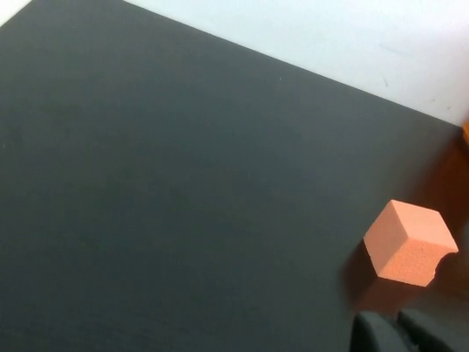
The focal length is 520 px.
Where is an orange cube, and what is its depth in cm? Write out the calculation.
Location: (408, 244)
Edges: (378, 277), (436, 211)
Apparent span = sqrt((436 - 378)**2 + (277 - 211)**2) = 88 px
Real span ~ 5.8 cm
Depth = focal length * real span / apparent span = 520 * 5.8 / 88 = 34.3 cm
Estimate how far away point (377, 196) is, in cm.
41.7
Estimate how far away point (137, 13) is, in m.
0.536
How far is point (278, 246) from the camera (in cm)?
33.2
